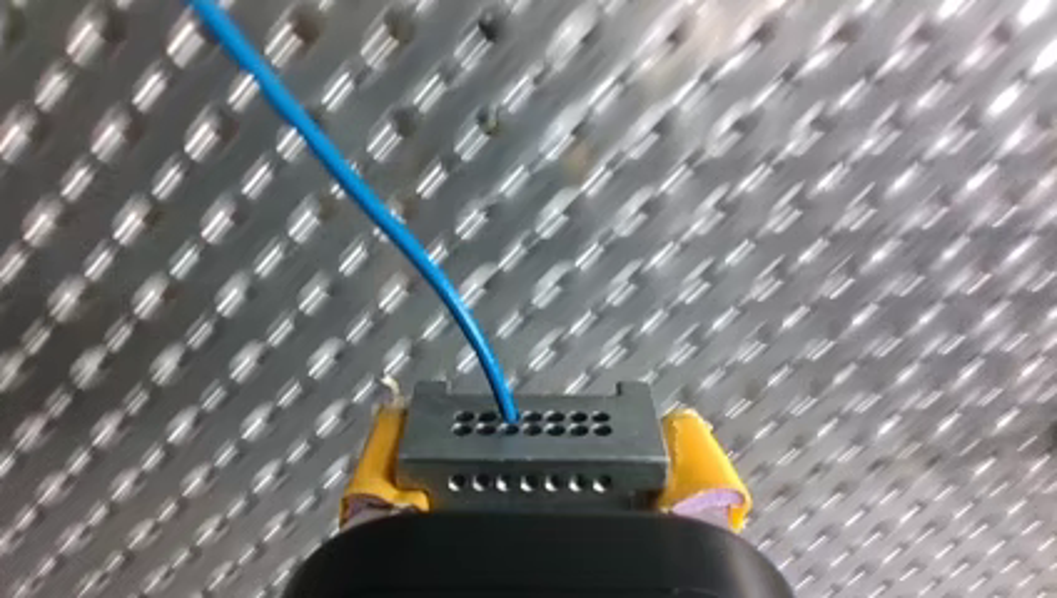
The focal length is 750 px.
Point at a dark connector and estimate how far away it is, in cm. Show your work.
Position in the image: (529, 437)
Edges: (397, 446), (664, 446)
Size in pixels = 664 - 397 = 267 px
True size: about 4.2 cm
Distance = focal length * true size / size in pixels = 750 * 4.2 / 267 = 11.8 cm
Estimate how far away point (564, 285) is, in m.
0.198
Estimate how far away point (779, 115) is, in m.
0.180
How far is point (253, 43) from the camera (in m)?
0.160
